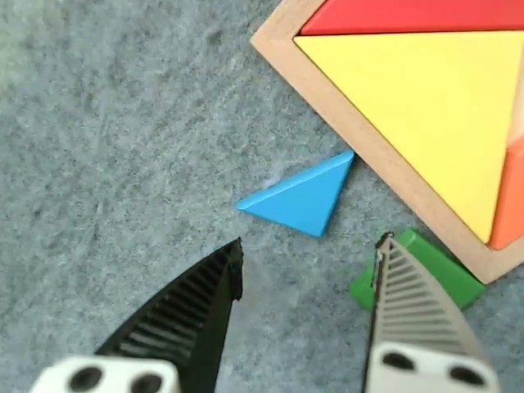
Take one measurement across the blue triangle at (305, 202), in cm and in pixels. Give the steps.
True size ≈ 2.4 cm
Edge pixels: (293, 176), (321, 234)
Size in the image = √((321 - 293)² + (234 - 176)²) = 64 px
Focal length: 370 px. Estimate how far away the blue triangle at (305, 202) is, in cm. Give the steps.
Distance = focal length · true size / size in the image = 370 · 2.4 / 64 = 13.9 cm
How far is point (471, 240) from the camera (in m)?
0.130
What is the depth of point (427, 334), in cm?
8.1
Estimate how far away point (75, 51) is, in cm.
13.6
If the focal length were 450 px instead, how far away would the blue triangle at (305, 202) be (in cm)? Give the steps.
Distance = focal length · true size / size in the image = 450 · 2.4 / 64 = 16.9 cm
